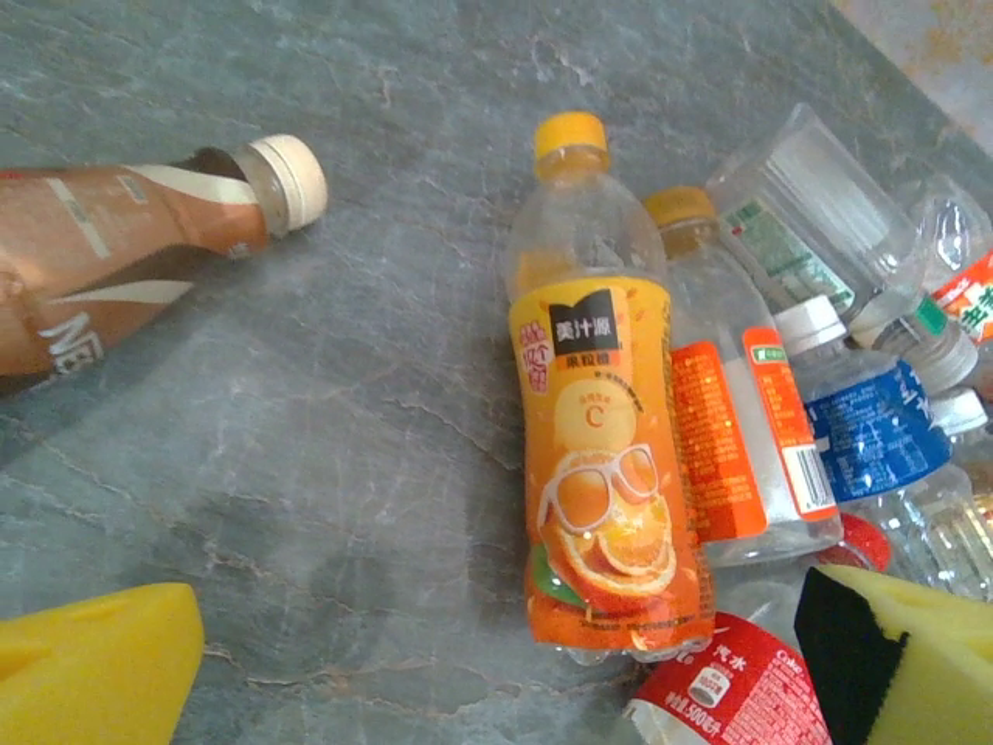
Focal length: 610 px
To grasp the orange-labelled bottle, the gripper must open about 2.1 in.
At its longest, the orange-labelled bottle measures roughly 7.8 in.
